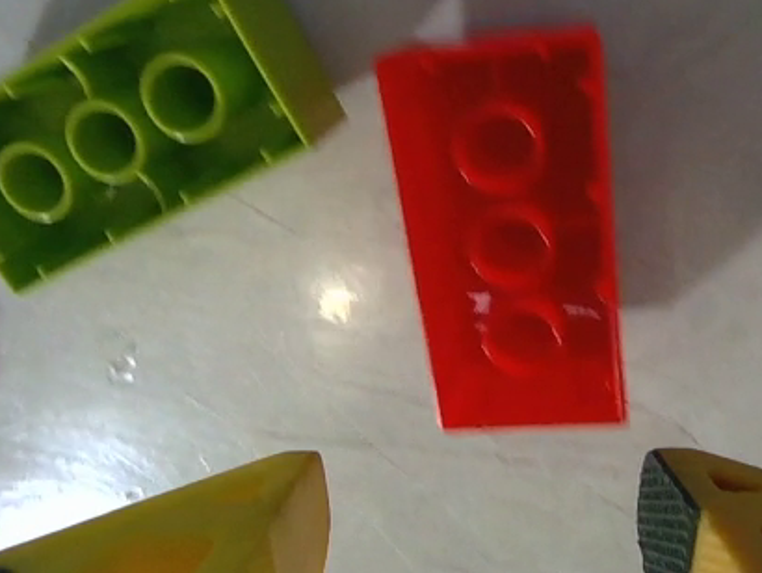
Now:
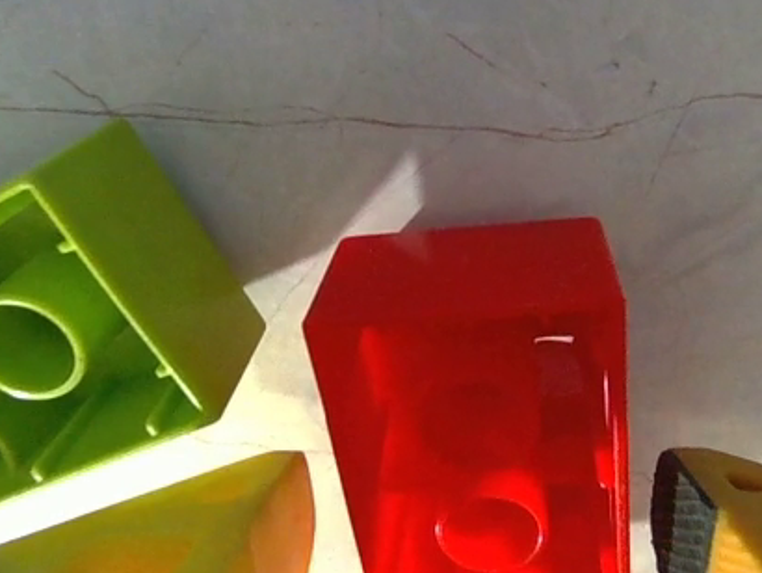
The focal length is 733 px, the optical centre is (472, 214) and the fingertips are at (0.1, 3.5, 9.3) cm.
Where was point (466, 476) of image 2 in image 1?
[494, 201]
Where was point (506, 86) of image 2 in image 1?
out of view
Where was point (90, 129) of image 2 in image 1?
out of view
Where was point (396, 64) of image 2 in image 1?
out of view
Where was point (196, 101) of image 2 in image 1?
out of view
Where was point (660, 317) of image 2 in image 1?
[648, 114]
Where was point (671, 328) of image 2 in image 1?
[657, 124]
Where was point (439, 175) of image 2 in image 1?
out of view
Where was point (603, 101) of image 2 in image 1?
out of view
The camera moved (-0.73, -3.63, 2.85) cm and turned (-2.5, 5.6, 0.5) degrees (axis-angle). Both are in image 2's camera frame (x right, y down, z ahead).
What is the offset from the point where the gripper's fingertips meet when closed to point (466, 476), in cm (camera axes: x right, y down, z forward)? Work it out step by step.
Match in image 1: (494, 201)
Lens distortion: small
Without the rotation = (494, 201) rotated by (2.5, -5.6, -0.5) degrees = (422, 169)
Shift in y = 169 − 476 = -307 px
Pixels from centre = 169 − 214 = -45 px
Depth = (focal length × move down − pixels from centre × move ahead) ÷ shift = (733 × (-3.63) − (-45) × 2.85) ÷ (-307) = (-2660.79 − (-128.25)) ÷ (-307) = -2532.54 ÷ (-307) = 8.2 cm
Right of the camera = (x − centre x) × depth ÷ focal length = (466 − 472) × 8.2 ÷ 733 = -0.1 cm
Down from the camera = (y − centre y) × depth ÷ focal length = (476 − 214) × 8.2 ÷ 733 = 2.9 cm
From the fingertips = (right, down, depth) − fingertips = (-0.1, 2.9, 8.2) − (0.1, 3.5, 9.3) = (-0.2, -0.6, -1.1) cm
Would the fingertips close on that exact spot? yes
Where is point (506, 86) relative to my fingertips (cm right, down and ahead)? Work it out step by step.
Match in image 1: out of view, so can't triangulate
Depth ≈ 8.5 cm
Right of the camera = (x − centre x) × depth ÷ focal length = (506 − 472) × 8.5 ÷ 733 = 0.4 cm
Down from the camera = (y − centre y) × depth ÷ focal length = (86 − 214) × 8.5 ÷ 733 = -1.5 cm
From the fingertips = (right, down, depth) − fingertips = (0.4, -1.5, 8.5) − (0.1, 3.5, 9.3) = (0.3, -5.0, -0.8) cm
Would the fingertips close on that exact spot? no
